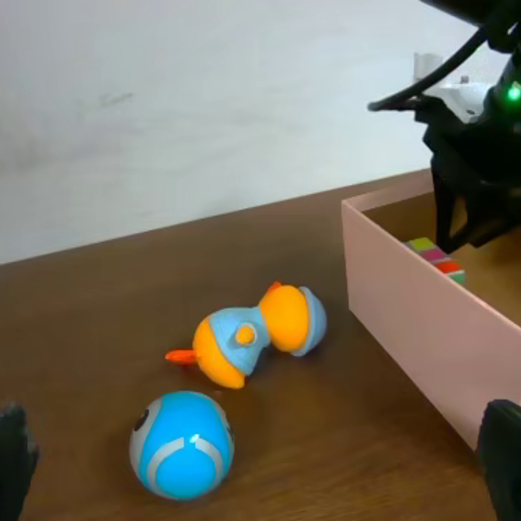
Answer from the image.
Question: If someone viewed this photo upside down, would the orange-and-blue duck toy near (x=282, y=324) look lower than the blue ball toy near (x=180, y=439) to them?
Answer: yes

Question: To spot the blue ball toy near (x=180, y=439) near the beginning of an edge-to-edge sweep of the photo, should the sweep begin at the right or left edge?
Answer: left

Question: Are both of these false from the camera's view: 'the blue ball toy near (x=180, y=439) is left of the gripper' and 'the gripper is right of the blue ball toy near (x=180, y=439)'?
Answer: no

Question: Which of the orange-and-blue duck toy near (x=282, y=324) or the blue ball toy near (x=180, y=439) would a wiper moving upward from the image's bottom border reach sooner?
Answer: the blue ball toy

